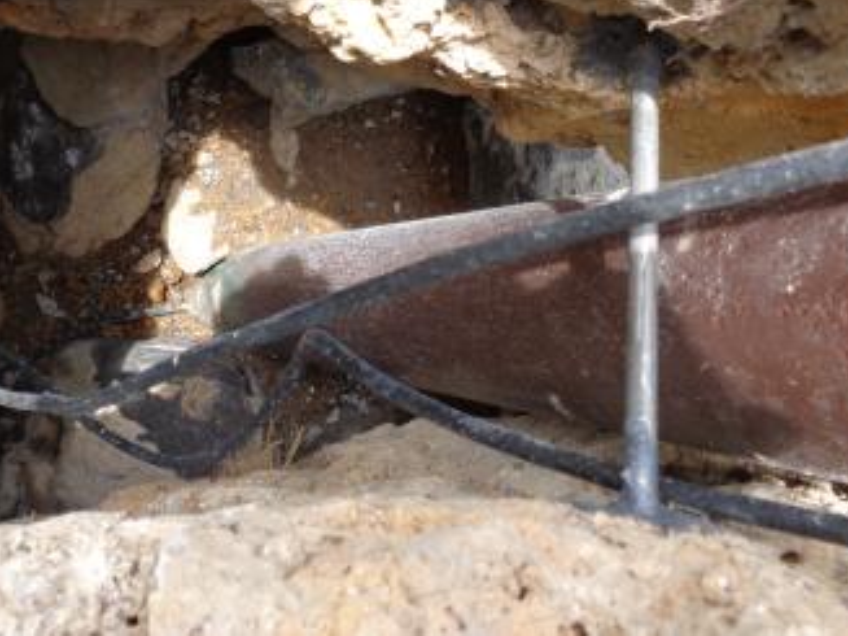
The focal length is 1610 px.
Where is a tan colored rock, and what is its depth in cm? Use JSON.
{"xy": [115, 128], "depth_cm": 123.0}
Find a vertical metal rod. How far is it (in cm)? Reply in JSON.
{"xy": [644, 299], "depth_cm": 72.4}
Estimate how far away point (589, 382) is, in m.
0.858
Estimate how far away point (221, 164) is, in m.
1.299
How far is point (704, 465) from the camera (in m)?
0.826
